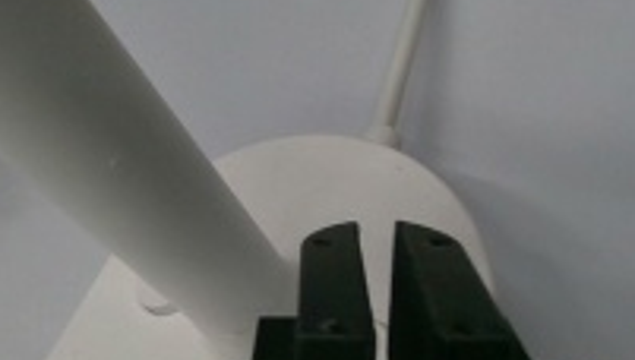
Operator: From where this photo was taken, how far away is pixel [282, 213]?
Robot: about 16.6 centimetres
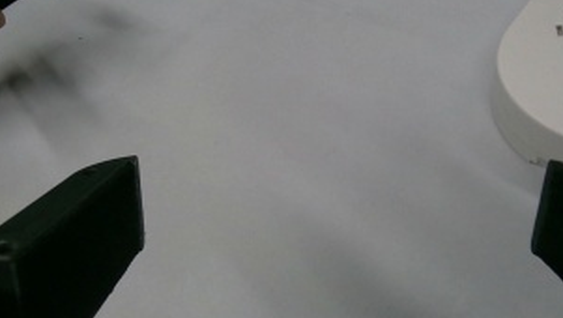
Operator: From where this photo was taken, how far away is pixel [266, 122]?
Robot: about 24.1 centimetres
